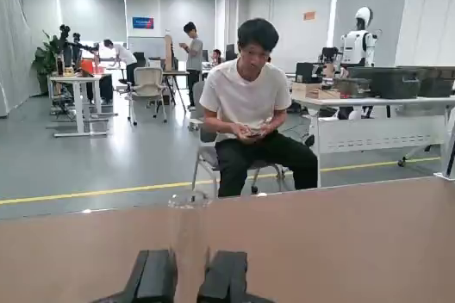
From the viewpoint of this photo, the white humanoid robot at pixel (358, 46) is 141 in away.
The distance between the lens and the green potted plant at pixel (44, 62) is 257 in.
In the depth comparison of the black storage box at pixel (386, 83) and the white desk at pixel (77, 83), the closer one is the black storage box.
